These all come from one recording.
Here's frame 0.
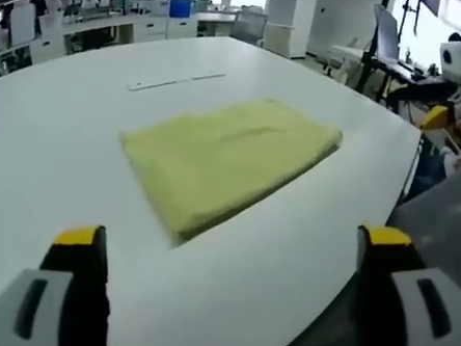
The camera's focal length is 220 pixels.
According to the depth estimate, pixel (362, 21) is 3.28 metres from the camera.
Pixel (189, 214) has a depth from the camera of 0.26 metres.
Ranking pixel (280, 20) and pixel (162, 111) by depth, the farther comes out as pixel (280, 20).
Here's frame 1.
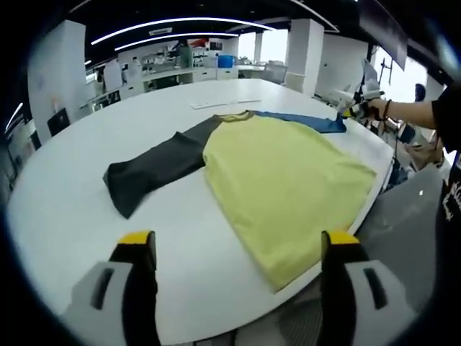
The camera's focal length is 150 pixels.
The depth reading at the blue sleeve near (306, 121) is 0.48 metres.
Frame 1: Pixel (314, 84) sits 3.80 metres from the camera.
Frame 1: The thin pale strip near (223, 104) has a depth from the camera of 0.56 metres.
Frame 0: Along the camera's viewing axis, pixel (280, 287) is 0.21 metres out.
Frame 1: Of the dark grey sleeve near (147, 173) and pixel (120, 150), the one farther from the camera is pixel (120, 150).
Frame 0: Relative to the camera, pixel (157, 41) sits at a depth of 0.92 metres.
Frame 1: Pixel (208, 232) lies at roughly 0.19 metres from the camera.
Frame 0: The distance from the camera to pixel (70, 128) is 0.34 metres.
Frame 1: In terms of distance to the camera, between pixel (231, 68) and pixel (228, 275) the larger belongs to pixel (231, 68).
